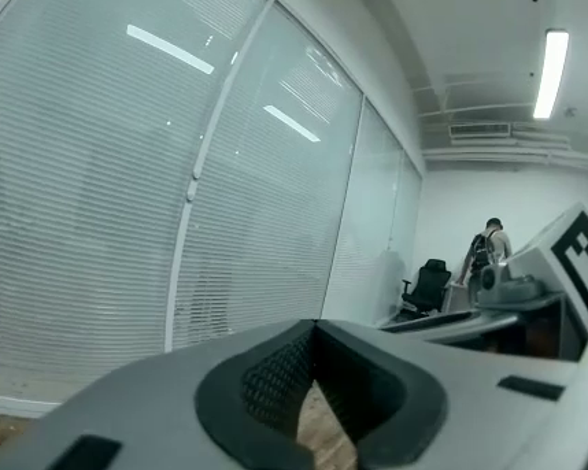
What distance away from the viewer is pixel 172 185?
0.833m

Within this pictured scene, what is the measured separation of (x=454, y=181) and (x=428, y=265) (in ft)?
5.621

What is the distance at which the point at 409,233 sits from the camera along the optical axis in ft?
10.647

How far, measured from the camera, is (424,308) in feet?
9.817

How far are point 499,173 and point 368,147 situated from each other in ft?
10.383

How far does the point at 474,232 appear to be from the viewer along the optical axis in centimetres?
298.4

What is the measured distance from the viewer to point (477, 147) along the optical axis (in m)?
2.567

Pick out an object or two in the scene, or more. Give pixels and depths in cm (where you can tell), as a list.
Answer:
- office chair (429, 281): 325.2 cm
- person (495, 243)

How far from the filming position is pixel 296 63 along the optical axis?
1126 mm

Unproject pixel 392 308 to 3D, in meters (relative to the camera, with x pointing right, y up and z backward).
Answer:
(1.660, -1.296, -3.239)

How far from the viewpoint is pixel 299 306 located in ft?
5.063

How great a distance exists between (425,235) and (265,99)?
12.365 ft

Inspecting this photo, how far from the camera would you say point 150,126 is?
713mm

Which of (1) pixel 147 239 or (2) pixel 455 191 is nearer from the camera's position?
(1) pixel 147 239

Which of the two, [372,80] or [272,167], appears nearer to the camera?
[272,167]

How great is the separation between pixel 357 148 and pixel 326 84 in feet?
2.109

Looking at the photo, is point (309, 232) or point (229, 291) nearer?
point (229, 291)

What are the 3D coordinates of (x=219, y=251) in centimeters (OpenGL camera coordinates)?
(-38.1, -8.8, -104.6)
